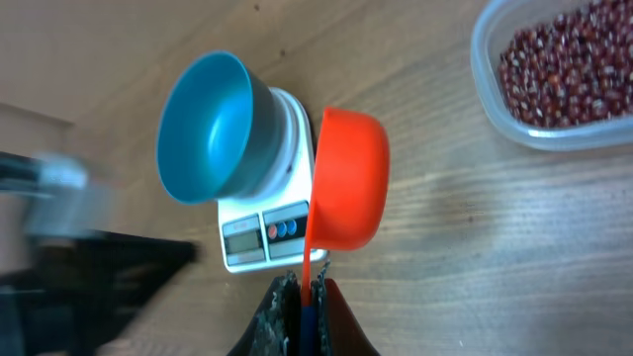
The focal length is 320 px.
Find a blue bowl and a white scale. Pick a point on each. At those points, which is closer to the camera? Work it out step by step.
Blue bowl: at (219, 143), depth ≈ 41.6 cm
White scale: at (262, 218), depth ≈ 37.6 cm
Compare the depths: 37.6 < 41.6
Closer to the camera: white scale
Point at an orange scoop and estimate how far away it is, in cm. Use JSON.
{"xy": [348, 198], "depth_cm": 11.7}
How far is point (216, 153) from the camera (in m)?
0.416
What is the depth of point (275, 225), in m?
0.364
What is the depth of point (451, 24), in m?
0.307
